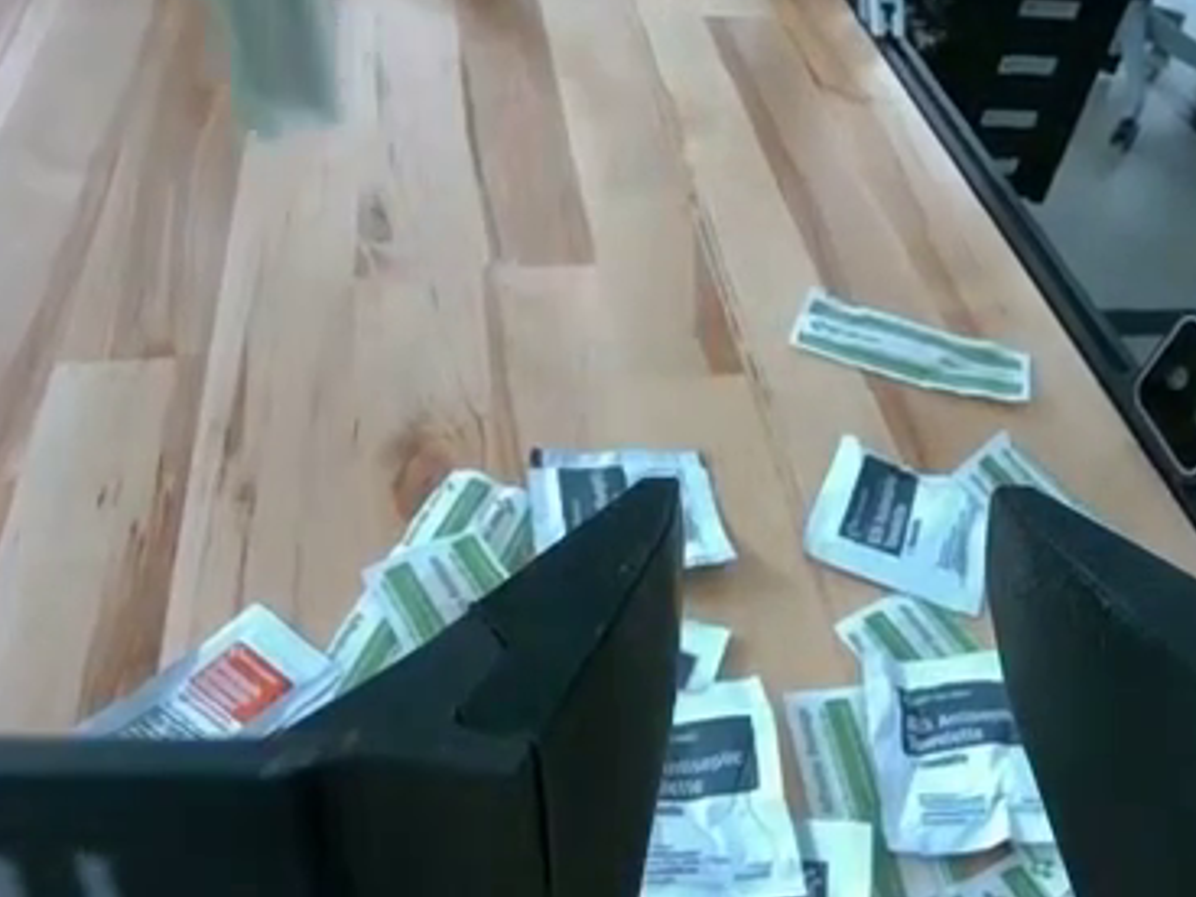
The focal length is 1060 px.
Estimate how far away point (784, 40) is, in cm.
57.3
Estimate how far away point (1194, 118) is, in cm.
252.8
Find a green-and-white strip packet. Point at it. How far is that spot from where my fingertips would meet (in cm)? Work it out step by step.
Where the fingertips would meet: pixel (854, 543), depth ≈ 11.0 cm
Green-and-white strip packet: pixel (862, 336), depth ≈ 40.0 cm
Ahead = object depth - fingertip depth = 40.0 - 11.0 = 29.0 cm
Right of the fingertips ≈ 3.0 cm
Down from the fingertips ≈ -2.8 cm
Straight-line distance = √(ahead² + right² + down²) = √(29.0² + 3.0² + (-2.8)²) = 29.3 cm
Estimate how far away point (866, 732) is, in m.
0.278
